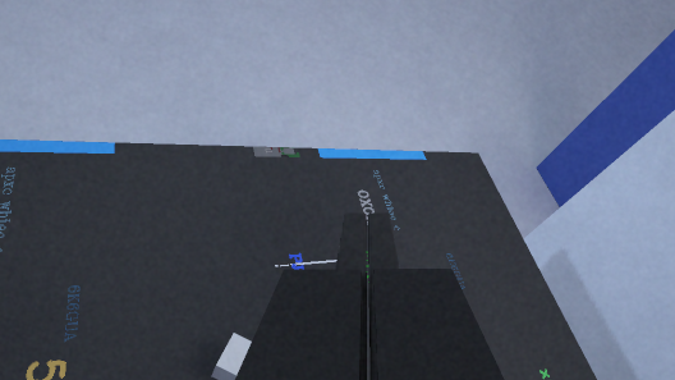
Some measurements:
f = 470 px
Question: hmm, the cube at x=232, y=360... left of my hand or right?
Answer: left

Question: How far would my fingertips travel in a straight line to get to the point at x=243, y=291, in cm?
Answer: about 16.8 cm

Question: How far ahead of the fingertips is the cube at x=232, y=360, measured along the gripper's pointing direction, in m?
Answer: about 0.077 m

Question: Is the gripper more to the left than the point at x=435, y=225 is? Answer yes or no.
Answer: yes

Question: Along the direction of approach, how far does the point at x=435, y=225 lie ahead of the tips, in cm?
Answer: about 22.9 cm

